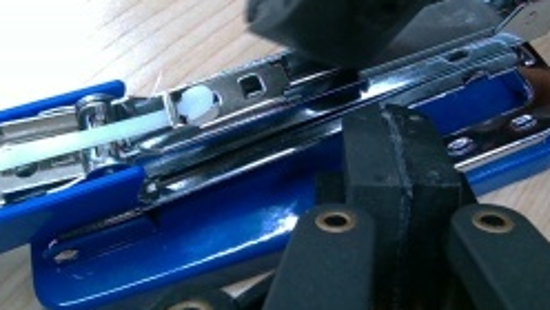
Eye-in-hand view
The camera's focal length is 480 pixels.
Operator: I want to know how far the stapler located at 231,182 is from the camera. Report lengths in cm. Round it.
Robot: 11 cm.
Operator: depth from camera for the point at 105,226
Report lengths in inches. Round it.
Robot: 4 in.
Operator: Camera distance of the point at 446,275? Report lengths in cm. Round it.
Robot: 6 cm.
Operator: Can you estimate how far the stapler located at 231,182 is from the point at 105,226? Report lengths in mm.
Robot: 28 mm.
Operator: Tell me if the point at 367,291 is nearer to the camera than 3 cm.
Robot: No.
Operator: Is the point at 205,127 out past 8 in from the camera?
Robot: No.
